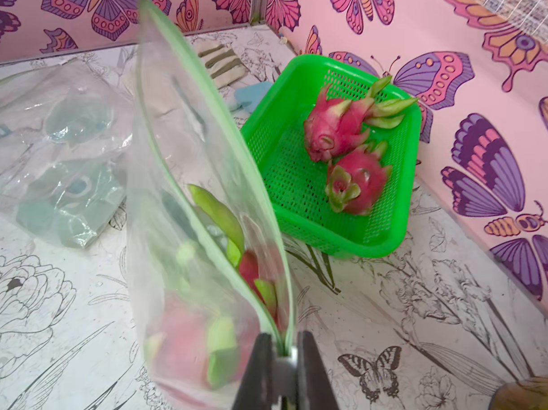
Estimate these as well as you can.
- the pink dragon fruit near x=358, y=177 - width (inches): 3.5
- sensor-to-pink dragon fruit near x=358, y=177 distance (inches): 17.6
